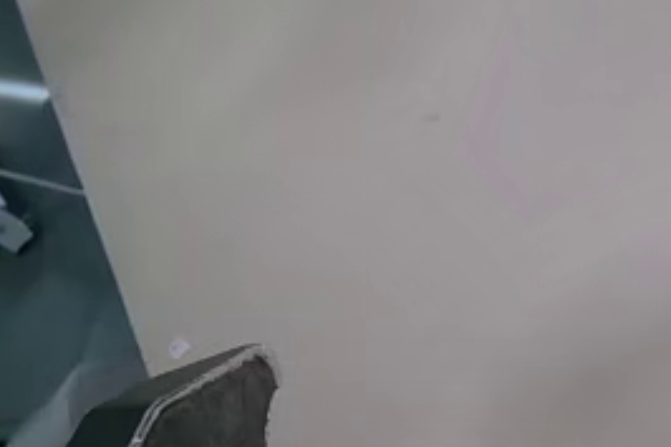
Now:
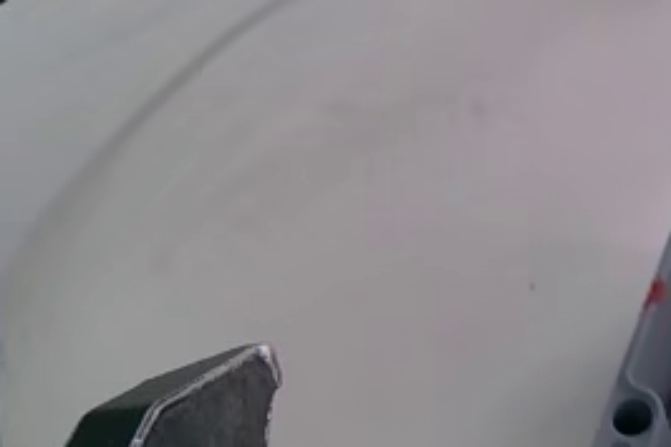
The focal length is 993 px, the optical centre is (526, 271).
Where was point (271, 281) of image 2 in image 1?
out of view
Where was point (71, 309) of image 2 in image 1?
[135, 31]
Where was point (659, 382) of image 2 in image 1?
moved
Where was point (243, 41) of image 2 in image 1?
out of view
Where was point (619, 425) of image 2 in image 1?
moved
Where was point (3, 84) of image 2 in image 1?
out of view
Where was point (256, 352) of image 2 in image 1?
on the gripper
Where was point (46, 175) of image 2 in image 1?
out of view
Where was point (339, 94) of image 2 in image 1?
out of view
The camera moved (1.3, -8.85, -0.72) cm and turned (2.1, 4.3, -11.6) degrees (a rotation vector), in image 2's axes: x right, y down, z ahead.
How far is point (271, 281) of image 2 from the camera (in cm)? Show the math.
In image 1: out of view, so can't triangulate
Estimated depth ≈ 26.5 cm
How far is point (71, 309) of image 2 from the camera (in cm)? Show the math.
In image 1: (135, 31)
Lens distortion: small
Corrected for the turn = (135, 31) rotated by (-2.1, -4.3, 11.6) degrees = (106, -20)
Disparity in y = -20 - 309 = -329 px
Pixels from centre = -20 - 271 = -291 px
Depth = (focal length * move down - pixels from centre * move ahead) / disparity = (993 * (-8.85) - (-291) * (-0.72)) / (-329) = (-8788.05 - 209.52) / (-329) = -8997.57 / (-329) = 27.3 cm
